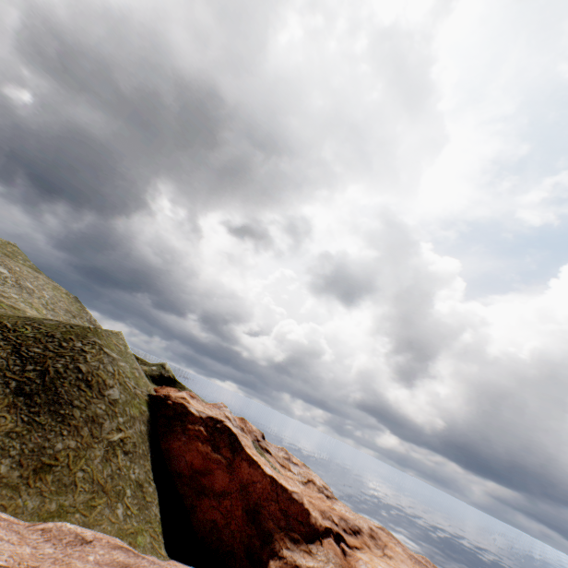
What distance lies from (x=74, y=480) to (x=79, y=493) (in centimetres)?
99

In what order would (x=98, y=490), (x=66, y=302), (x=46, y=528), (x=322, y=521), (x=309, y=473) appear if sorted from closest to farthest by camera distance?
(x=46, y=528) < (x=98, y=490) < (x=322, y=521) < (x=309, y=473) < (x=66, y=302)

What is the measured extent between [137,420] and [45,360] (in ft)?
33.3

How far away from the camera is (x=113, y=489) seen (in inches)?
912

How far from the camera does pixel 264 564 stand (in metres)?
26.8

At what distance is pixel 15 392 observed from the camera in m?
23.3

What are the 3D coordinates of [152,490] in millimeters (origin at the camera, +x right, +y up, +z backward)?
(-11741, -18425, -26463)

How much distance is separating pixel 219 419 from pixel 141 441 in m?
8.54

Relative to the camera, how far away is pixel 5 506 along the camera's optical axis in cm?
1730

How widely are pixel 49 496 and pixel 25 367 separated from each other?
11.4 metres

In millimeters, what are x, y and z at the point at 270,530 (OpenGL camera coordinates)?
(-1382, -25185, -30135)

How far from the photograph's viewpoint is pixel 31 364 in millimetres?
26050

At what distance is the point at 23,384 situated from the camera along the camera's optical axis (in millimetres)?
24058

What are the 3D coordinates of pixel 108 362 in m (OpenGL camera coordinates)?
(-18.52, -8.35, -31.26)

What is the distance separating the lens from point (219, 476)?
30.8 m

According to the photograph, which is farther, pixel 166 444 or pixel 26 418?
pixel 166 444

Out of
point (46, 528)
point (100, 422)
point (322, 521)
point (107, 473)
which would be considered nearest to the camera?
point (46, 528)

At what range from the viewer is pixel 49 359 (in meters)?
27.5

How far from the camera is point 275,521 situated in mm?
31084

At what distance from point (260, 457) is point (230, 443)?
620cm

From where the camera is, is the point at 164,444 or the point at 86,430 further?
the point at 164,444

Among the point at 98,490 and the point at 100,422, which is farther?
the point at 100,422

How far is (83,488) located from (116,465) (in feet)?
12.2
